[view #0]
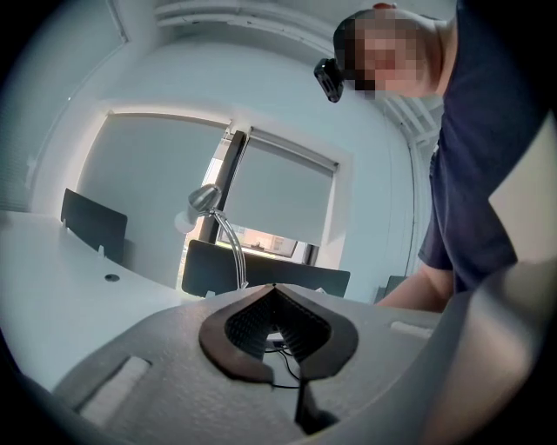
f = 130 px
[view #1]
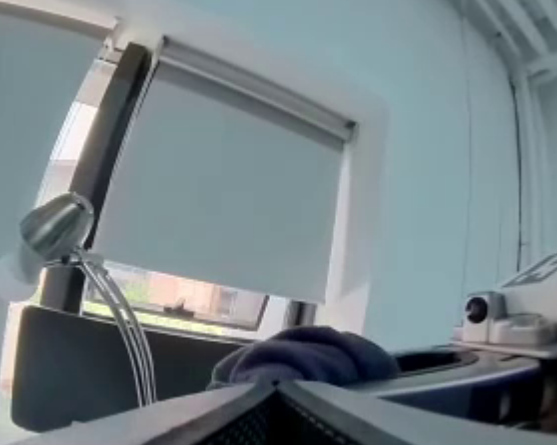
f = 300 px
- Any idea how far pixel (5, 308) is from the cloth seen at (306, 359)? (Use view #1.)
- 0.774 meters
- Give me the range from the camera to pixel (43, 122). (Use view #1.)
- 0.629 meters
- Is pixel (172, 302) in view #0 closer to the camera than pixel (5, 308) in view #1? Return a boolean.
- true
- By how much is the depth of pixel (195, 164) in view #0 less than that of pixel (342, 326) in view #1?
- 0.178 meters
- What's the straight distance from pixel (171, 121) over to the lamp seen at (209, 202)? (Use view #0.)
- 0.982 meters
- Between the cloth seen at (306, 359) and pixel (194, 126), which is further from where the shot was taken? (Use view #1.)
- pixel (194, 126)
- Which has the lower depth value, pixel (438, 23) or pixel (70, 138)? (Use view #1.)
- pixel (70, 138)
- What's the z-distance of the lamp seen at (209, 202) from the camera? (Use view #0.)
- 0.236 meters
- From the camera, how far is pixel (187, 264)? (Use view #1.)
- 0.782 meters
